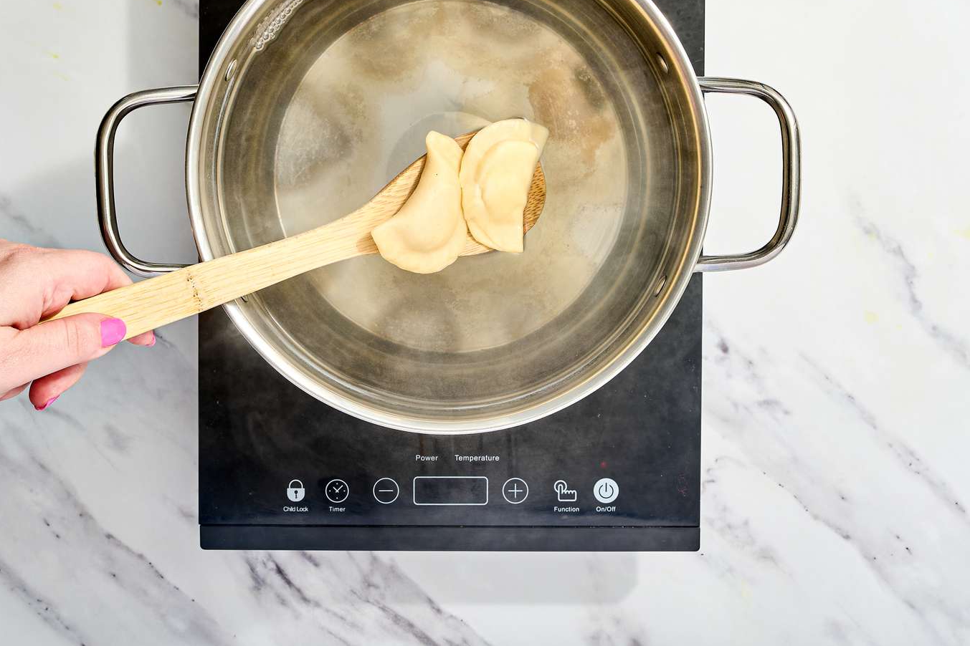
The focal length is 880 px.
Question: What distance separates the induction cooktop from the camera?
Answer: It's about 47.6 centimeters away.

Question: How far does the stainless steel pot lie from the point of view of this shot?
Answer: I'd estimate 48.0 centimeters.

Question: Report the depth value at the wooden spoon.
Answer: Around 42.4 centimeters.

Question: Find the distance between the point at <102, 11> and the camera.
Answer: The point at <102, 11> sits about 52.4 centimeters away.

Question: Find the distance between the pot rim and the camera.
Answer: Close to 41.6 centimeters.

Question: For this image, determine the depth of the pot handle at <786, 175>.
Answer: It's roughly 42.4 centimeters from the lens.

Question: Tell me the distance between the camera and the point at <798, 524>.
Answer: Maybe 53.7 centimeters.

Question: What's the depth of the point at <878, 130> in this frame?
Answer: 52.9 centimeters.

